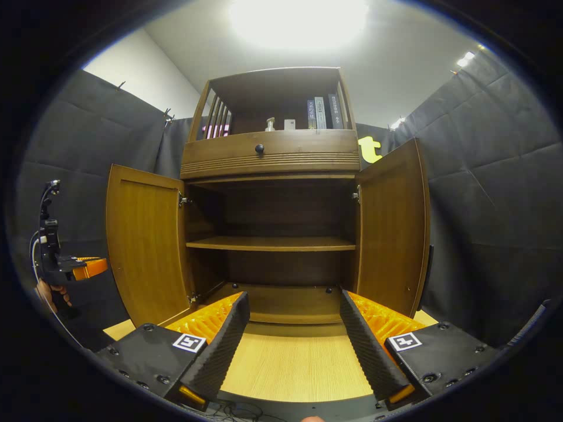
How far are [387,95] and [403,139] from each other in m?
0.834

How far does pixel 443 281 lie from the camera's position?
683mm

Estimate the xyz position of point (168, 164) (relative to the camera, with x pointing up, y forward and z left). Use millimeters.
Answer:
(411, 1240, 885)

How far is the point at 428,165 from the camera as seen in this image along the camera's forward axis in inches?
34.57

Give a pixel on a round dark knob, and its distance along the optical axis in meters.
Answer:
(259, 149), 0.512 meters

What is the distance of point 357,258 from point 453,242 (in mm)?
692

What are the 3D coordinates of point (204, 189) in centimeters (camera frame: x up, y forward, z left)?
(10.0, 70.5, 30.7)

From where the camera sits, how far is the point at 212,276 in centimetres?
75.1

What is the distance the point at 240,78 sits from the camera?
640mm

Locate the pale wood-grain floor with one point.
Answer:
(293, 363)

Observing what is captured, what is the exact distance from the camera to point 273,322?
550 millimetres

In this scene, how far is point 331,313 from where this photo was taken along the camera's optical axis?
22.67 inches

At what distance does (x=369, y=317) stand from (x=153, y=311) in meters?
0.570

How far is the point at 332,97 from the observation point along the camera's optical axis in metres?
0.653

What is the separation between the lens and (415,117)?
0.937 m

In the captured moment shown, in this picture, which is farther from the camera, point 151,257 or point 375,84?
point 375,84

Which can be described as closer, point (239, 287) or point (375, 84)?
point (239, 287)

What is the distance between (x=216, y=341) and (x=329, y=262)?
92.6 centimetres

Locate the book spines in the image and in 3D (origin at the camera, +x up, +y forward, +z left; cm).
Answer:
[321, 111], at (46.3, 66.5, -15.4)

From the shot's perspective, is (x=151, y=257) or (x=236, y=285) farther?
(x=236, y=285)
